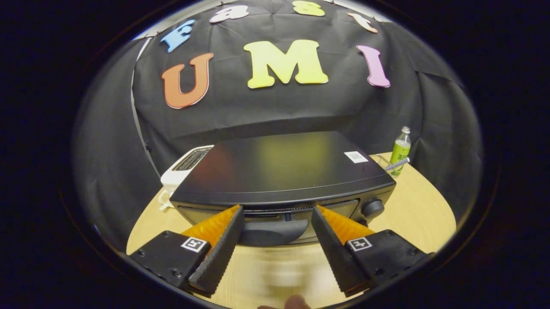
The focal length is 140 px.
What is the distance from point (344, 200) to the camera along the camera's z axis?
0.144 m

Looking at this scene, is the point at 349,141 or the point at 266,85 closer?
the point at 349,141

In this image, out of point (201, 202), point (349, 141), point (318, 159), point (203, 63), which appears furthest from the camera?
point (203, 63)

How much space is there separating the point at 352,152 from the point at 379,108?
60.0 centimetres

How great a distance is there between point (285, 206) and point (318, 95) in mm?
566

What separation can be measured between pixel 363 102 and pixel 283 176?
2.106 ft

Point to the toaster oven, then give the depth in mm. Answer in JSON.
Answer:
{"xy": [283, 171], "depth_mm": 195}

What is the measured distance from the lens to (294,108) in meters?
0.562

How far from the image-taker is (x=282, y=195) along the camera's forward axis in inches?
5.97

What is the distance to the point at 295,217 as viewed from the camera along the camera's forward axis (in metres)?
0.149

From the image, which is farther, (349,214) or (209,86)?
(209,86)

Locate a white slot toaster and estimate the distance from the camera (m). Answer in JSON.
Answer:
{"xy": [189, 165], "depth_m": 0.317}

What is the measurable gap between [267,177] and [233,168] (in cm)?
6.6

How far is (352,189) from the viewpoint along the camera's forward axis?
0.472 ft

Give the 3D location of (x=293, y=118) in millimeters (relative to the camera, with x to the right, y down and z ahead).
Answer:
(62, -191, 578)

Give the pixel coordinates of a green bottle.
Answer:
[401, 152]

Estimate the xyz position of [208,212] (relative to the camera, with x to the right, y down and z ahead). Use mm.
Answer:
(-92, 84, 149)

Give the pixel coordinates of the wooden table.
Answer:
(421, 214)

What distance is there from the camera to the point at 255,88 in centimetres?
51.9

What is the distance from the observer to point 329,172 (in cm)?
18.0

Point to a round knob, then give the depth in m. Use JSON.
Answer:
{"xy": [371, 208], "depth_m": 0.147}

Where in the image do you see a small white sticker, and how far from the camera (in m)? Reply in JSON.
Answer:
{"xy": [355, 157], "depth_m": 0.209}

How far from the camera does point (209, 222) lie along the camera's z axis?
0.098 m
